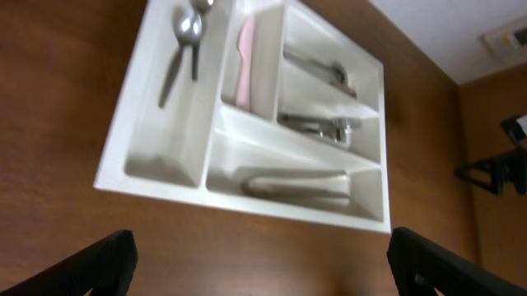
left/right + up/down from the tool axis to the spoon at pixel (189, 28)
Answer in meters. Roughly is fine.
0.09m to the left and 0.06m up.
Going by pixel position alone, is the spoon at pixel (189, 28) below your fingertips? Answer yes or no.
No.
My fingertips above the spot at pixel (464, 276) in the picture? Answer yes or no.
Yes.
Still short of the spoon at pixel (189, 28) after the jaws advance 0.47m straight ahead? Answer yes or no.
No.
